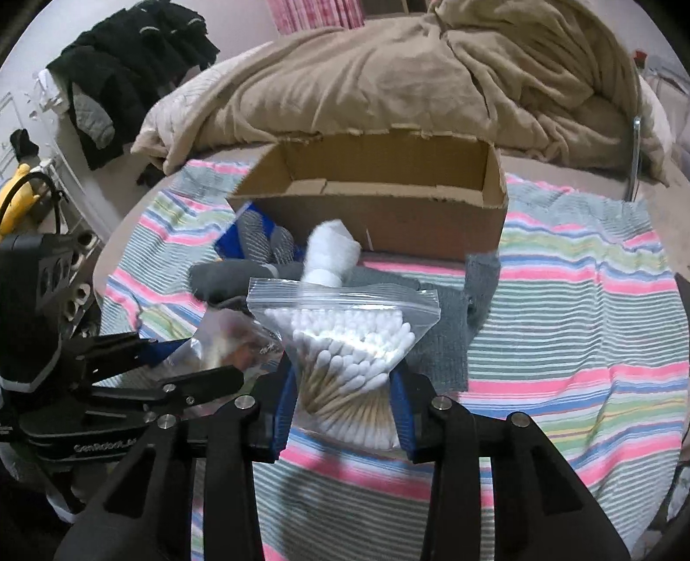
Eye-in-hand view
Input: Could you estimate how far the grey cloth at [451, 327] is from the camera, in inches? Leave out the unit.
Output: 5.9
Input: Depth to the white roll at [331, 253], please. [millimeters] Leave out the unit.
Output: 201
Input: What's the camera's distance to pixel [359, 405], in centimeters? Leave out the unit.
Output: 11.2
